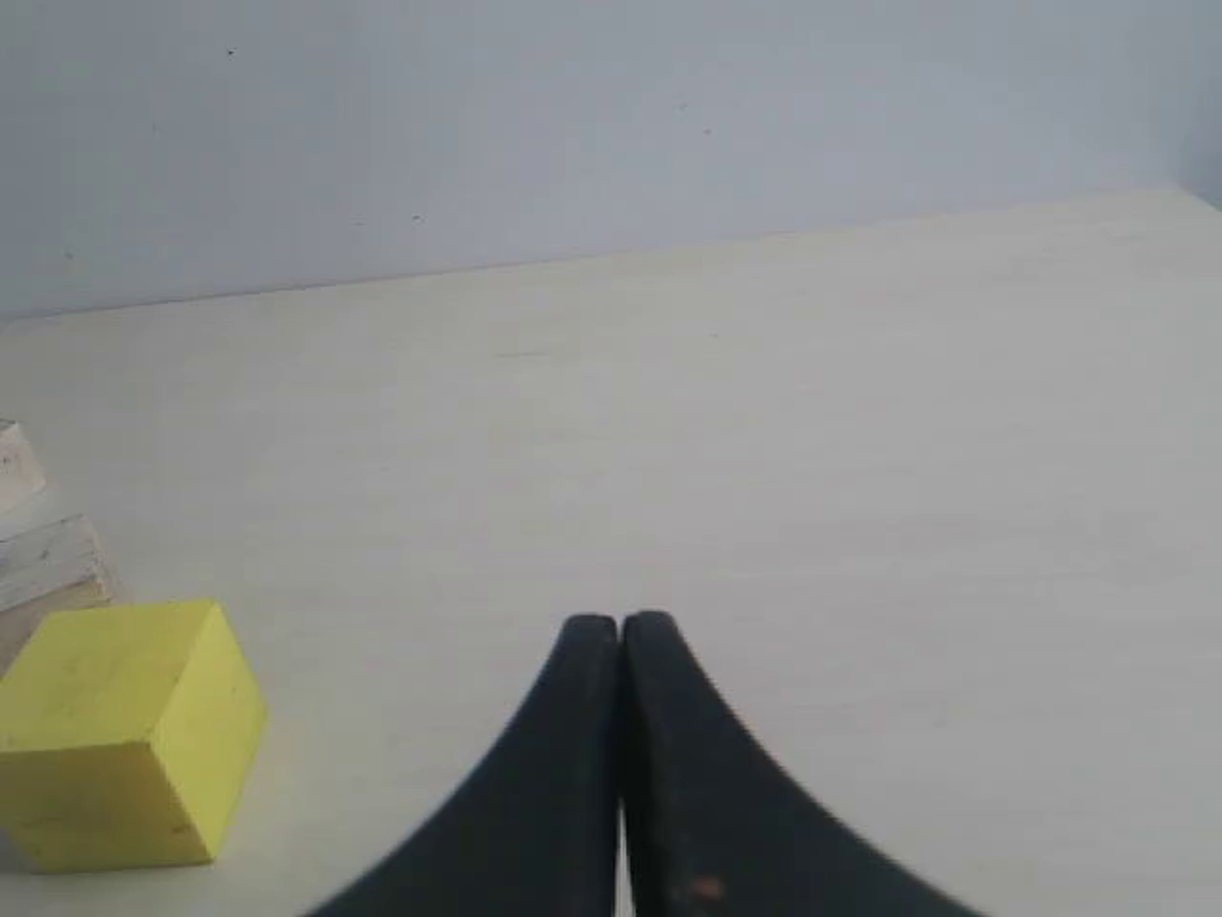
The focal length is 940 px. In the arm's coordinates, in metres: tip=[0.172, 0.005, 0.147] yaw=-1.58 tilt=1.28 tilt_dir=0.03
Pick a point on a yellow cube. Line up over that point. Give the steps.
Yellow cube: at (134, 711)
Where the gripper would land: below the picture
Error right in the picture ≈ -0.150 m
Error up in the picture ≈ 0.093 m
Picture right, in the arm's axes = (cos(yaw), sin(yaw)) = (cos(-1.58), sin(-1.58)) = (-0.009, -1.000)
Picture up, in the arm's axes = (-sin(yaw), cos(yaw)) = (1.000, -0.009)
Move = error right · picture right + error up · picture up = -0.150 · (-0.009, -1.000) + 0.093 · (1.000, -0.009) = (0.094, 0.149) m
New position = tip + move = (0.172, 0.005) + (0.094, 0.149) = (0.266, 0.154) m
Length of the move = √(0.094² + 0.149²) = 0.176 m
Lined up already (within 0.02 m)? 0.176 ≥ 0.02, so no
